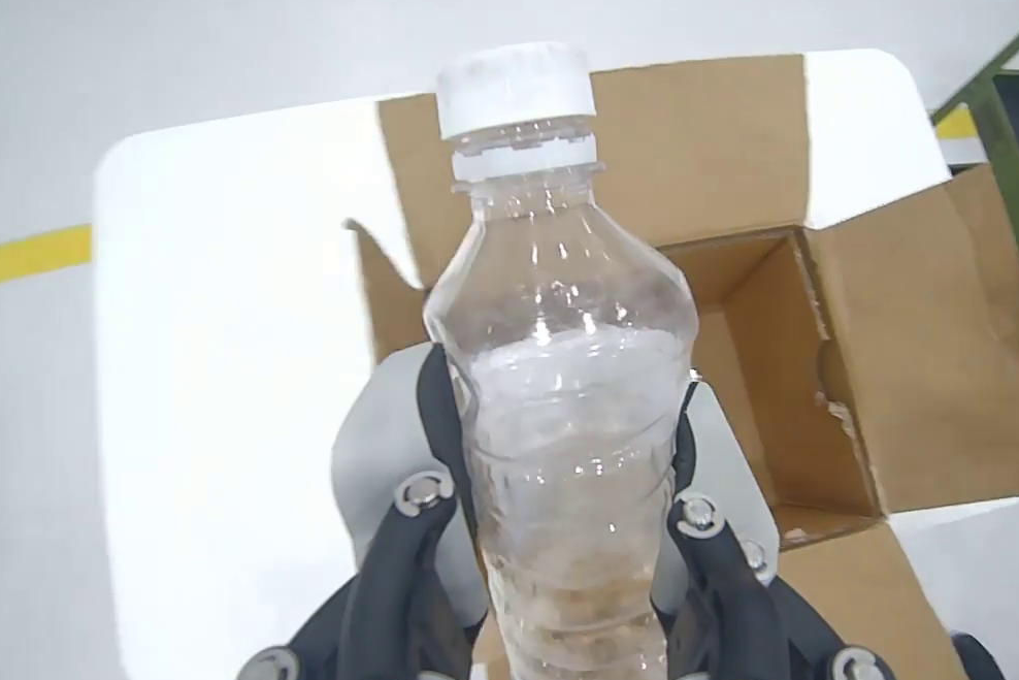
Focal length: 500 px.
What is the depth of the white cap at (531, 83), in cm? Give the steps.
True size ≈ 3.2 cm
Edge pixels: (437, 99), (588, 74)
Apparent size = √((588 - 437)² + (99 - 74)²) = 153 px
Depth = focal length · true size / apparent size = 500 · 3.2 / 153 = 10.5 cm
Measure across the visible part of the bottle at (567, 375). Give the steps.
True size ≈ 5.7 cm
Edge pixels: (458, 401), (691, 346)
Apparent size = √((691 - 458)² + (401 - 346)²) = 239 px
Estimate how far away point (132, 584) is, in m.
0.441
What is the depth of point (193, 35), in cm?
119.6
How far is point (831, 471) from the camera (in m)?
0.401
